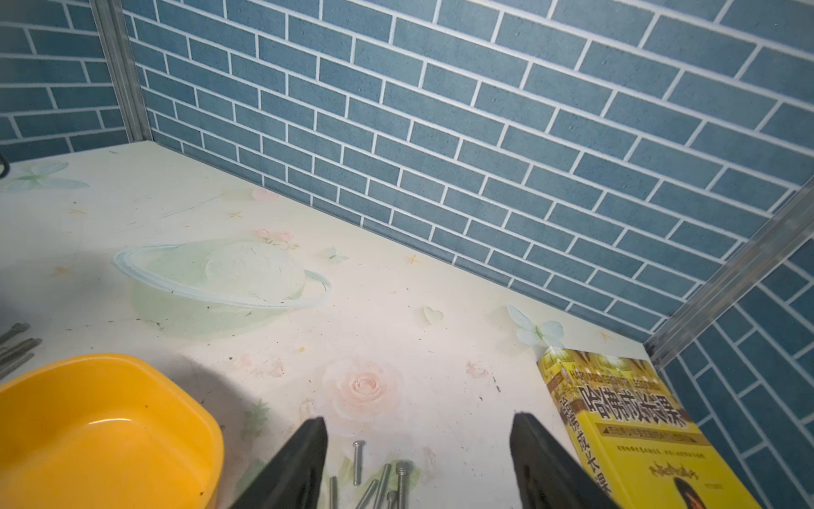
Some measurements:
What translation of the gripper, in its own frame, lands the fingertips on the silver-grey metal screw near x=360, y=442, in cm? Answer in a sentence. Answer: I can touch the silver-grey metal screw near x=360, y=442 with my fingertips by moving 5.3 centimetres left, 19.0 centimetres down and 12.0 centimetres forward.
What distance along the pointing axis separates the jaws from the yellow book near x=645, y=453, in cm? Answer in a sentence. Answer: Along where the gripper points, the separation between its tips and the yellow book near x=645, y=453 is 13.8 centimetres.
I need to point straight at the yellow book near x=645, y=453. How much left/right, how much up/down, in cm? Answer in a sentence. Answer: Aiming the tool tip at the yellow book near x=645, y=453 without moving forward requires 26.2 centimetres right and 23.2 centimetres down.
